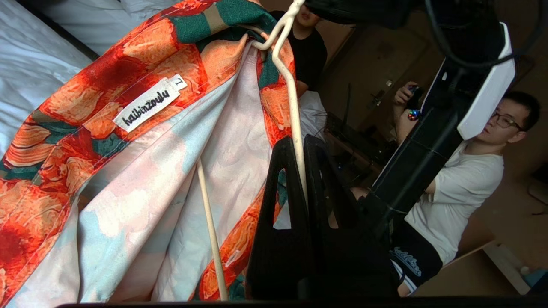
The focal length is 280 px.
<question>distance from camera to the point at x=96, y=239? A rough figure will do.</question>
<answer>21 centimeters</answer>
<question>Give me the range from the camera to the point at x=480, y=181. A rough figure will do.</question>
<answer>107 centimeters</answer>
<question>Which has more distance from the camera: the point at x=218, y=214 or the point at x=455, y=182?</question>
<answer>The point at x=455, y=182</answer>
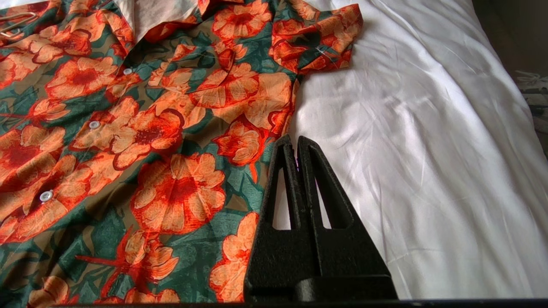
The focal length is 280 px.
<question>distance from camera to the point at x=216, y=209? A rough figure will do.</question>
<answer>29 centimeters</answer>
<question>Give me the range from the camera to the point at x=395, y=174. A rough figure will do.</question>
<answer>30 centimeters</answer>
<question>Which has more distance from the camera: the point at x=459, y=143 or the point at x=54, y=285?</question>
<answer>The point at x=459, y=143</answer>
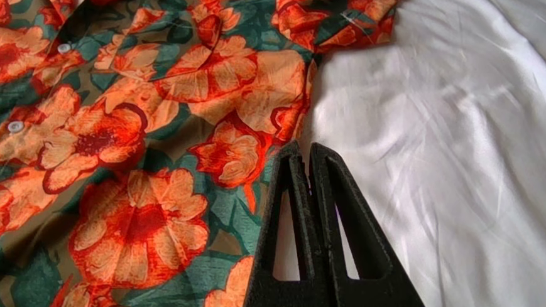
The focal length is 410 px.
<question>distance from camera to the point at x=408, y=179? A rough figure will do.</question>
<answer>32 centimeters</answer>
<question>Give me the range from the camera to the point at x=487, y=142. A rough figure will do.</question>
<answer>33 centimeters</answer>
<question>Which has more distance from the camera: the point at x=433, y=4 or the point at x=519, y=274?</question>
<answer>The point at x=433, y=4</answer>
